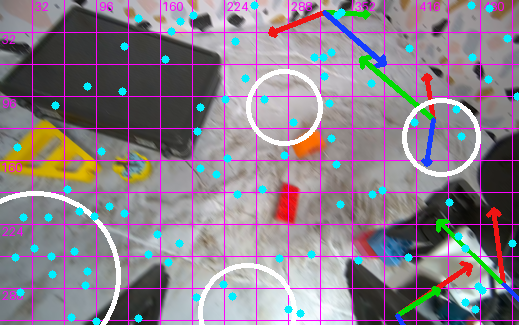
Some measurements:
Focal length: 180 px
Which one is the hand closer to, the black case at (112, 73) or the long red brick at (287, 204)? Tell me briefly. My pick is the long red brick.
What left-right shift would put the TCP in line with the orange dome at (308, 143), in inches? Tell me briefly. 4.1 inches to the right.
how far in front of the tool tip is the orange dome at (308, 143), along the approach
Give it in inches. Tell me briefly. Close to 11.1 inches.
